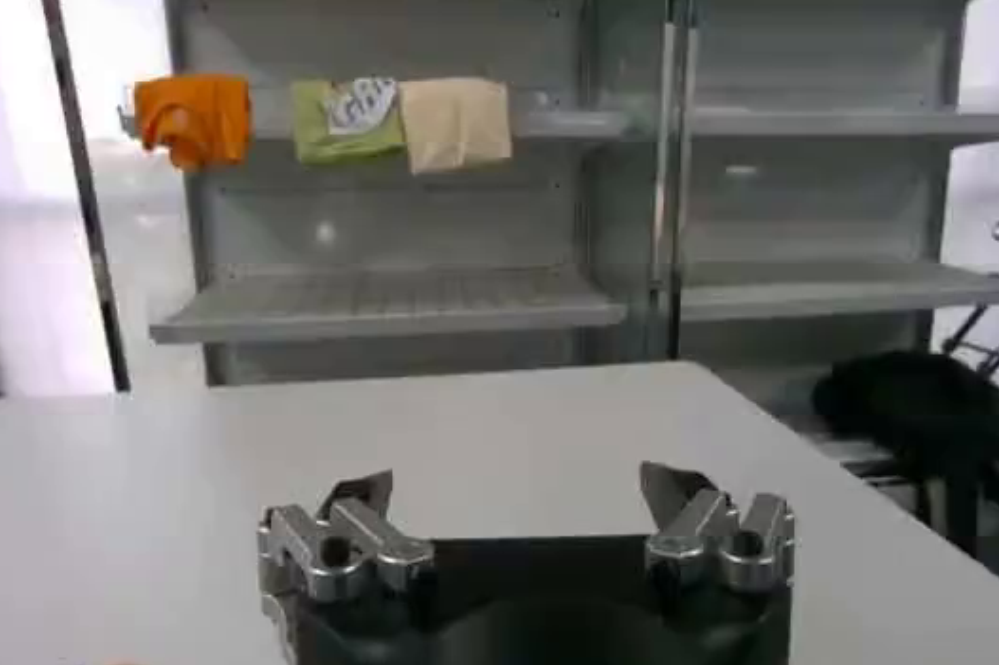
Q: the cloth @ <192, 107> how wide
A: 184 mm
